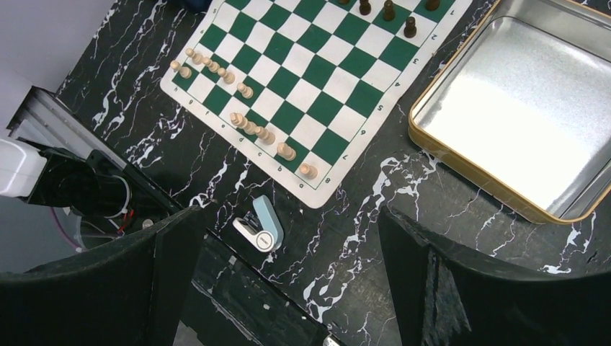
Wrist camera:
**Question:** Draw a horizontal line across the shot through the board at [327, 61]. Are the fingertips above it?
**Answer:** no

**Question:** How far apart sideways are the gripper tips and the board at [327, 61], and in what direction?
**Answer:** 1.6 inches right

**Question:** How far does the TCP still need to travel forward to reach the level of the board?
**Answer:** approximately 11.9 inches

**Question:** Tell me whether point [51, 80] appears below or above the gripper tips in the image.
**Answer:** above

